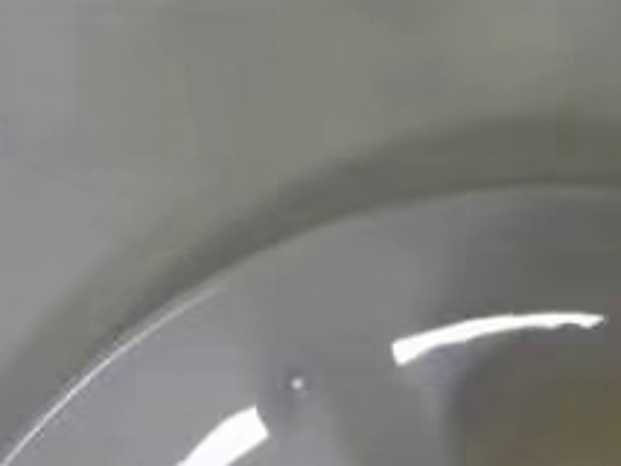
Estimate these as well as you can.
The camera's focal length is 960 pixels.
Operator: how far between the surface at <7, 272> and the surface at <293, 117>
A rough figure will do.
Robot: roughly 79 millimeters
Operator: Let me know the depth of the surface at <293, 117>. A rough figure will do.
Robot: roughly 257 millimeters
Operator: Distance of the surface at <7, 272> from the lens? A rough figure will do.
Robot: roughly 260 millimeters
